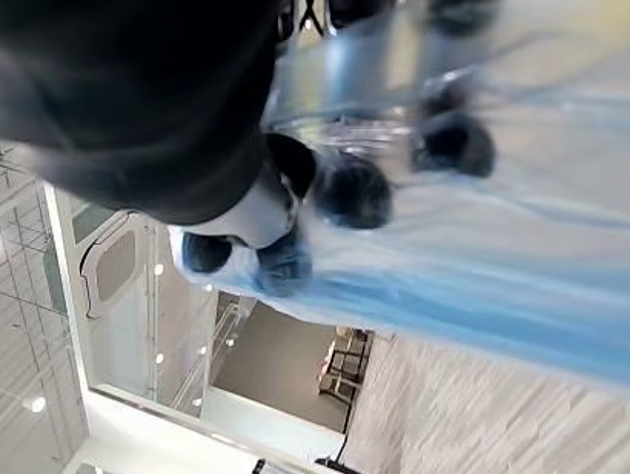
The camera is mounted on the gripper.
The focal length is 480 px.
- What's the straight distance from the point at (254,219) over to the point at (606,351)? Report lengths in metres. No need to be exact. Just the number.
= 0.07
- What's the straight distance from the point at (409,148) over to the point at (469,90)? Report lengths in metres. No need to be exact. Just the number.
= 0.02
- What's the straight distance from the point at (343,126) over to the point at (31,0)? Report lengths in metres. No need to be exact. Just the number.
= 0.08
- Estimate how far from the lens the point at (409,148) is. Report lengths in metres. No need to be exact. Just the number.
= 0.10
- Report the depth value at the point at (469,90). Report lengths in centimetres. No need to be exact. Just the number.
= 11
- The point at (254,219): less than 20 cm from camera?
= yes
